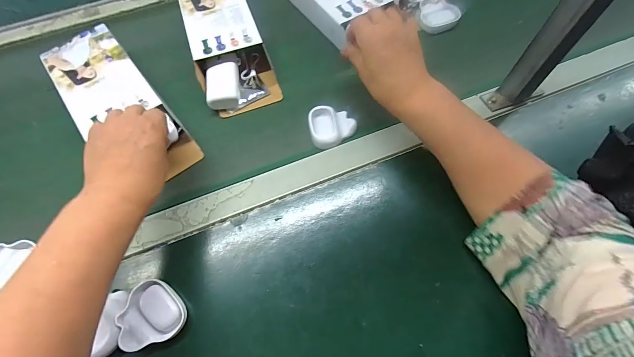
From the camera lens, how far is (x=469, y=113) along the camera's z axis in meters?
0.319

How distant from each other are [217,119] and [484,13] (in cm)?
52.0

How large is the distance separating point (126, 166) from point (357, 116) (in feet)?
0.924

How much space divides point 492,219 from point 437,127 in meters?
0.107

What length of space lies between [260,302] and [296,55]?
1.197ft

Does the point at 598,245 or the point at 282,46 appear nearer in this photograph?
the point at 598,245

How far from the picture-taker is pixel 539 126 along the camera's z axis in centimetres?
40.7

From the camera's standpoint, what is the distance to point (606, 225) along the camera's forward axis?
0.854ft

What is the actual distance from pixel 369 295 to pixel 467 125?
19.9 centimetres

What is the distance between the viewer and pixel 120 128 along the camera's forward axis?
276 millimetres

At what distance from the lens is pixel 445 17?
471mm

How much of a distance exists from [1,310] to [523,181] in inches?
16.13

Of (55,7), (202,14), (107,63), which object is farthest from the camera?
(55,7)

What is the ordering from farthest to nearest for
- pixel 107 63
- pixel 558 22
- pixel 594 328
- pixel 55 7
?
pixel 55 7 → pixel 107 63 → pixel 558 22 → pixel 594 328

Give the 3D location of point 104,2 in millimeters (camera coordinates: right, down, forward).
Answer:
(-369, -304, 519)

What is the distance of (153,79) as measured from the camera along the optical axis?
44.4cm

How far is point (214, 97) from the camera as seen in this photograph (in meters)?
0.409

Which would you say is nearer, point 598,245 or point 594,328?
point 594,328

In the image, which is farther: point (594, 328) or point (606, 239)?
point (606, 239)

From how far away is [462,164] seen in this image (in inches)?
12.68

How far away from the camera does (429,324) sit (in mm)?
309

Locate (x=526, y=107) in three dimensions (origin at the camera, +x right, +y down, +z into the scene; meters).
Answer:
(0.277, -0.094, 0.418)

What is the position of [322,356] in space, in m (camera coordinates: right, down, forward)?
(0.005, 0.174, 0.297)
